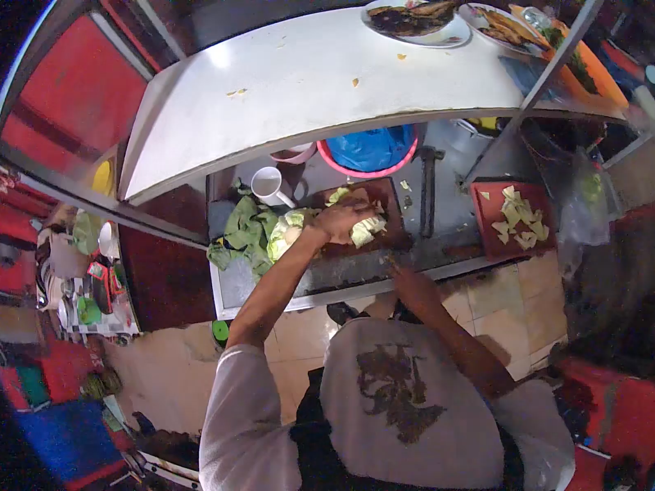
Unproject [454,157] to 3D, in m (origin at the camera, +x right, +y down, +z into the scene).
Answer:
(0.354, -0.252, 0.621)

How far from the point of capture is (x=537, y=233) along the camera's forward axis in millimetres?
522

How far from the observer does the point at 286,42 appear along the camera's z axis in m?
0.358

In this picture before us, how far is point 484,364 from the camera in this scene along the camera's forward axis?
1.200 feet

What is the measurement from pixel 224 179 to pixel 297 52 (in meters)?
0.456

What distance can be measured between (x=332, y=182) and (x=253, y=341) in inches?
22.37

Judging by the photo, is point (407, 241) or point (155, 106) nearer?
point (155, 106)

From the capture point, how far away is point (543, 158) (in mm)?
484

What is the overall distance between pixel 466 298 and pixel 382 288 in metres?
0.941

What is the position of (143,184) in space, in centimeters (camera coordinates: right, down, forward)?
(-33.9, -10.4, 36.1)

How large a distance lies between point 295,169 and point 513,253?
0.639m

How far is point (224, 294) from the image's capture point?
2.132ft

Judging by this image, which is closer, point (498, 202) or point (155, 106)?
point (155, 106)

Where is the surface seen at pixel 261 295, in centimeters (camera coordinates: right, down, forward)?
(-11.0, 8.2, 40.4)

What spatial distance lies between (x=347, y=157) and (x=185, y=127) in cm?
36.0

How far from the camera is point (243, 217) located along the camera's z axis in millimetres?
587

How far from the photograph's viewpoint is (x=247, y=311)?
38.7 centimetres

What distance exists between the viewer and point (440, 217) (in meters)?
0.583

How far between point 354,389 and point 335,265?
33.5 centimetres

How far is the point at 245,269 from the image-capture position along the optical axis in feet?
2.134
